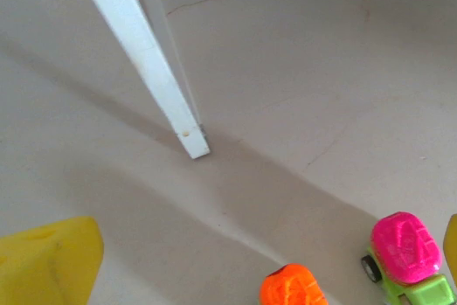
Query: In the camera image, which one lacks the other on its right side: the magenta-topped car at <406, 249> or the orange-topped car at <293, 294>?
Result: the magenta-topped car
Query: If I put my fingers on the left side of the orange-topped car at <293, 294>, from the camera's view, are they between the orange-topped car at <293, 294> and the magenta-topped car at <406, 249>?
Result: no
